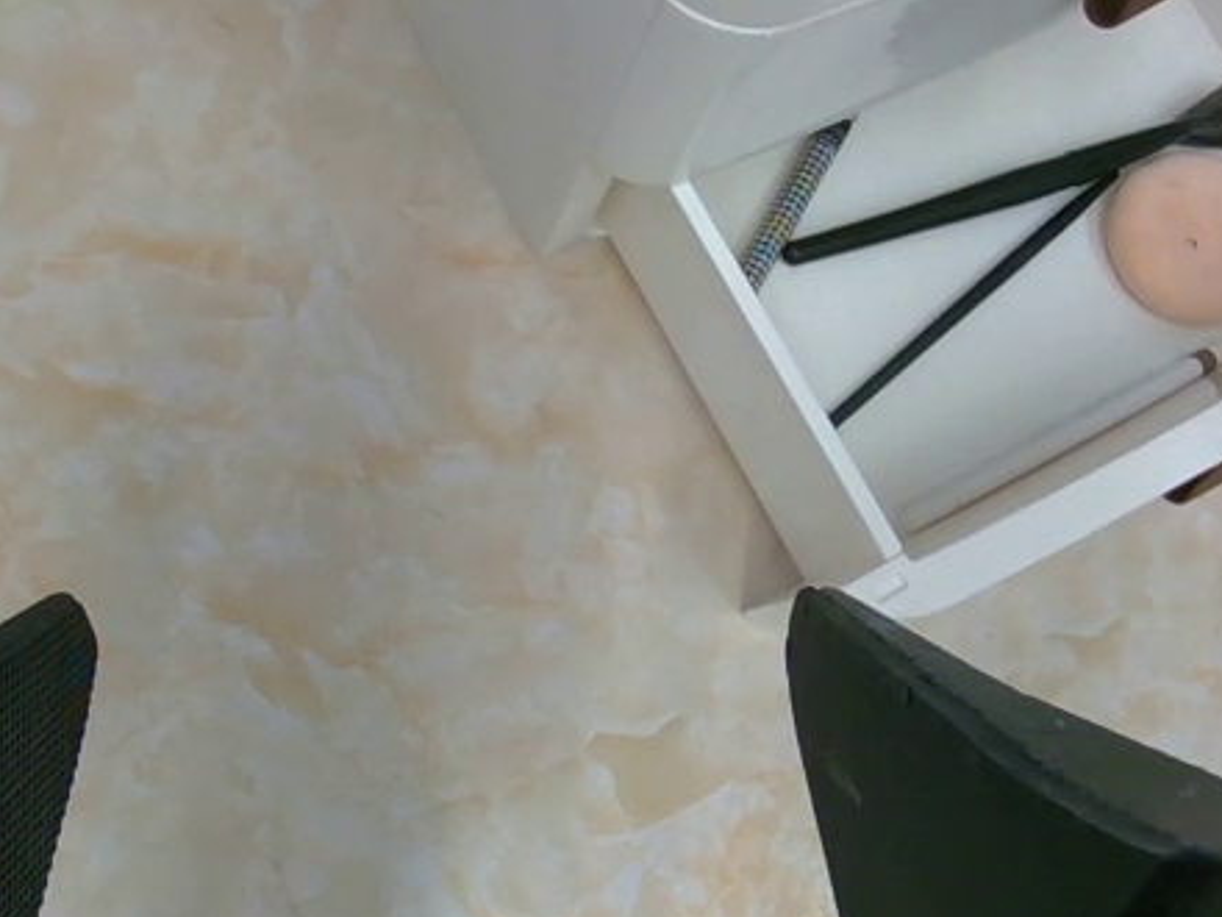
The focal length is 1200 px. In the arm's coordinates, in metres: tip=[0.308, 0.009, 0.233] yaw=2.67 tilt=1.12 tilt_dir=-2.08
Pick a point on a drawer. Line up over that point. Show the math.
Drawer: pixel (873, 526)
Going straight down, the gripper lands at: (379, 707)
Error right in the image ~ 0.121 m
Error up in the image ~ 0.042 m
Image right, in the arm's axes = (cos(yaw), sin(yaw)) = (cos(2.67), sin(2.67)) = (-0.891, 0.454)
Image up, in the arm's axes = (-sin(yaw), cos(yaw)) = (-0.454, -0.891)
Move = error right * image right + error up * image up = 0.121 * (-0.891, 0.454) + 0.042 * (-0.454, -0.891) = (-0.127, 0.018) m
Target = tip + move = (0.308, 0.009) + (-0.127, 0.018) = (0.181, 0.027) m
Distance to move = sqrt((-0.127)**2 + 0.018**2) = 0.128 m
Already lined up (within 0.02 m)? 0.128 >= 0.02, so no
